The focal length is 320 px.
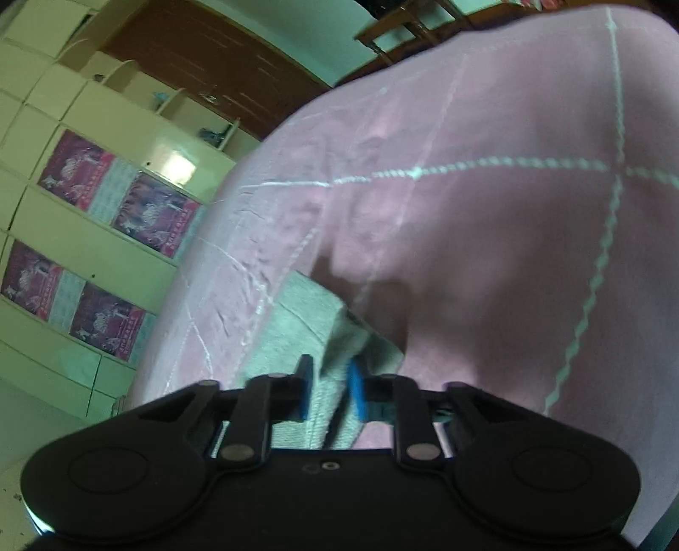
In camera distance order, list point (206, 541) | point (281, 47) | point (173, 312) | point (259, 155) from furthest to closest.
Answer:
1. point (281, 47)
2. point (173, 312)
3. point (259, 155)
4. point (206, 541)

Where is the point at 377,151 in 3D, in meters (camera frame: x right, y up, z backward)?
(0.043, 0.134, -0.281)

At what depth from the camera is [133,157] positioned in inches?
59.69

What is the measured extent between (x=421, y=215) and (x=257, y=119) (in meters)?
2.536

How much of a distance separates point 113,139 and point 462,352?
6.961 ft

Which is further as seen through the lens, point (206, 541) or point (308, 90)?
point (308, 90)

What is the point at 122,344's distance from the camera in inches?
66.81

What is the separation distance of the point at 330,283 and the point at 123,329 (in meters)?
1.978

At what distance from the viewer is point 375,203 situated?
0.244 metres

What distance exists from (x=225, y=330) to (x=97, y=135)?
6.154ft

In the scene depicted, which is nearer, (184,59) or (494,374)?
(494,374)

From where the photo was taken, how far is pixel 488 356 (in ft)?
0.400

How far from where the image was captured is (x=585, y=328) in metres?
0.090

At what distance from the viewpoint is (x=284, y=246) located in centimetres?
37.5

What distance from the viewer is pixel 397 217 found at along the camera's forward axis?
0.214 metres

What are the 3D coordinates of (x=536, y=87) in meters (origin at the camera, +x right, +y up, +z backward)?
(0.133, 0.133, -0.142)

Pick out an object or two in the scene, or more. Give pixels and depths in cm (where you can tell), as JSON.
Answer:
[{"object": "pants", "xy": [297, 326]}, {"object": "cabinets", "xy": [106, 237], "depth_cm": 153.9}, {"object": "bedspread", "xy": [488, 212], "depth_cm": 14.9}]

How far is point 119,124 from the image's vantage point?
1.407 metres
